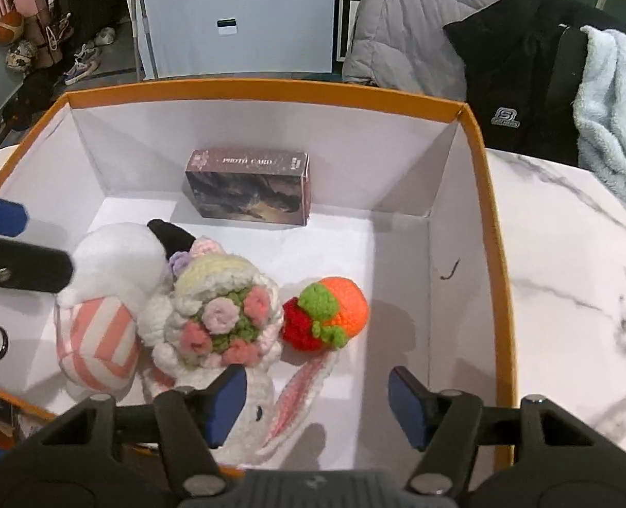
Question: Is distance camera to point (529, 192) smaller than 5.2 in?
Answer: Nope.

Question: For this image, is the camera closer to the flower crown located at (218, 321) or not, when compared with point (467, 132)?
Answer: Yep.

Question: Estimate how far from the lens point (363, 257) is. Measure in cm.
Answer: Close to 28.0 cm.

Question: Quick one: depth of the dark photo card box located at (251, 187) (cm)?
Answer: I'd estimate 26.9 cm.

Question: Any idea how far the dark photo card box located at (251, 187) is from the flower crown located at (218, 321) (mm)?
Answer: Best guess: 120 mm.

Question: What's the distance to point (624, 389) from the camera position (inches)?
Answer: Point (624, 389) sits about 8.0 in away.

